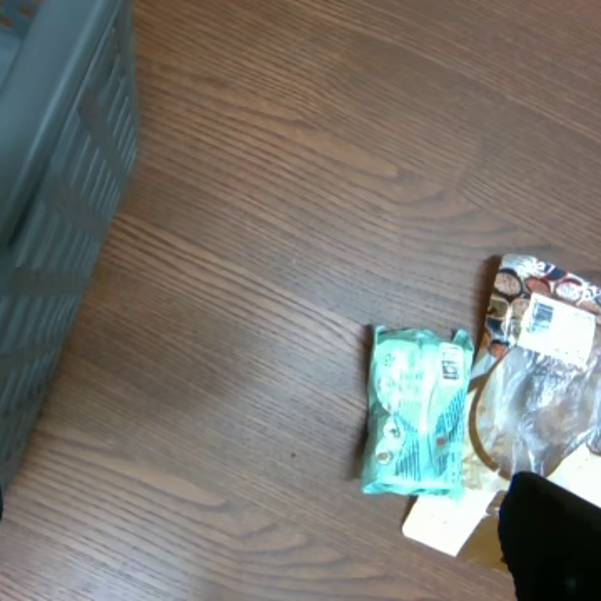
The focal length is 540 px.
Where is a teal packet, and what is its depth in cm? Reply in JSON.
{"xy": [421, 364], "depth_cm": 38.9}
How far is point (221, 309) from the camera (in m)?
0.41
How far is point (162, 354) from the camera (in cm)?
40.6
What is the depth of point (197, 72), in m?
0.41
